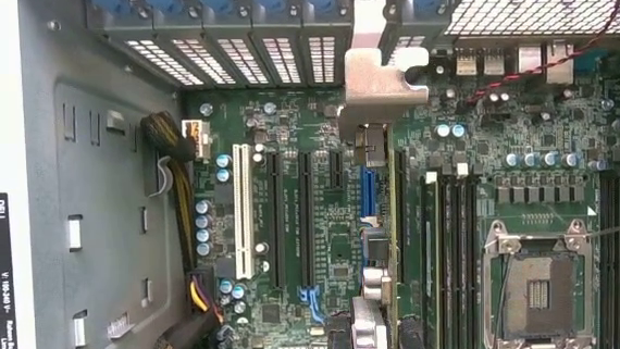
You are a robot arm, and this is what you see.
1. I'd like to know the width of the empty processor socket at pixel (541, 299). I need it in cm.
Somewhere near 4.7 cm.
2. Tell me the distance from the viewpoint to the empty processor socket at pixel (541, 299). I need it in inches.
I'd estimate 11.4 in.
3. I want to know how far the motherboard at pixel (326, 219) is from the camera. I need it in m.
I'd estimate 0.286 m.
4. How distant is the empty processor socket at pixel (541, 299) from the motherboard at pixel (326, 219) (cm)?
About 15.6 cm.
